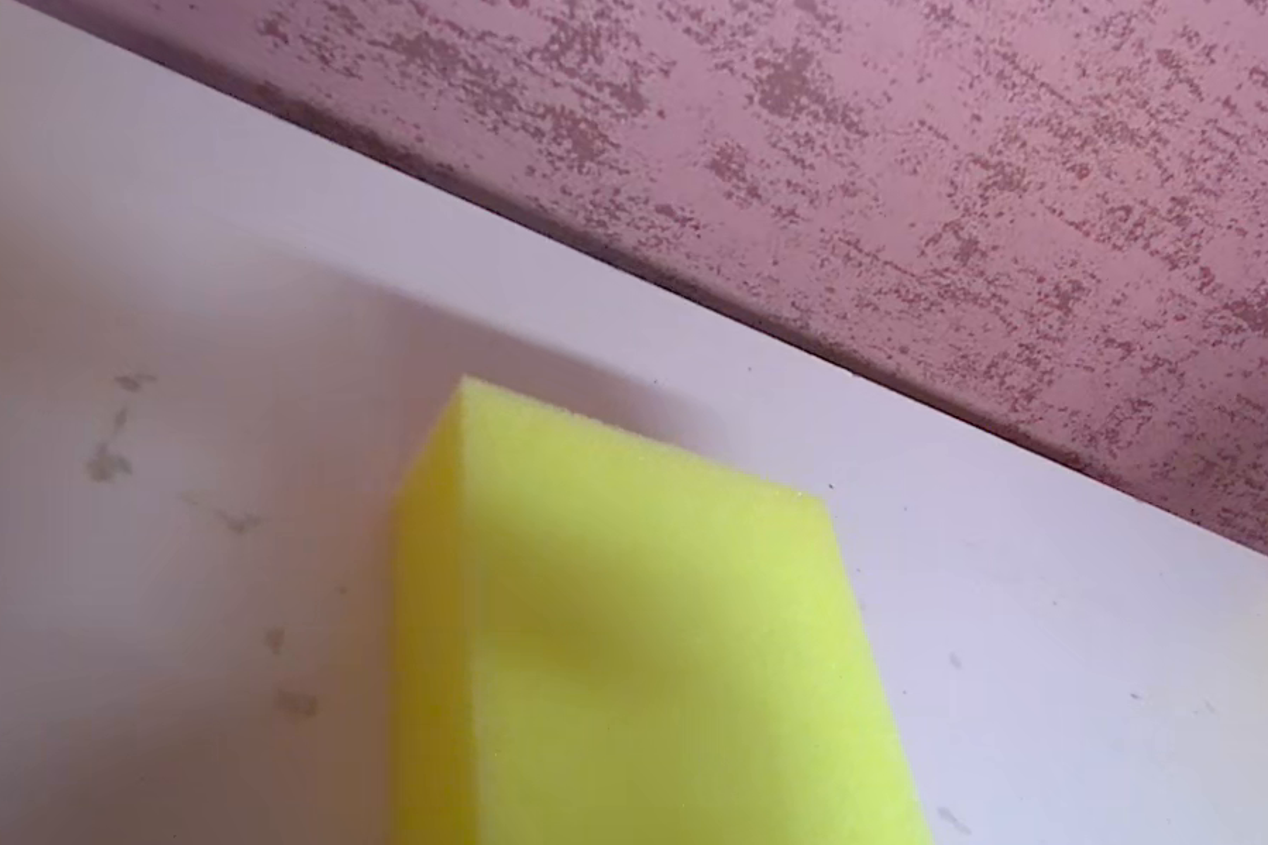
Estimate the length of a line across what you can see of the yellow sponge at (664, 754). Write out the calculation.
True size: about 7.3 cm
Endpoints: (395, 773), (896, 738)
Size in the image = sqrt((896 - 395)^2 + (773 - 738)^2) = 502 px
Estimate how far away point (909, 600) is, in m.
0.224
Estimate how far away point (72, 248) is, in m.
0.145
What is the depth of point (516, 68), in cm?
31.9
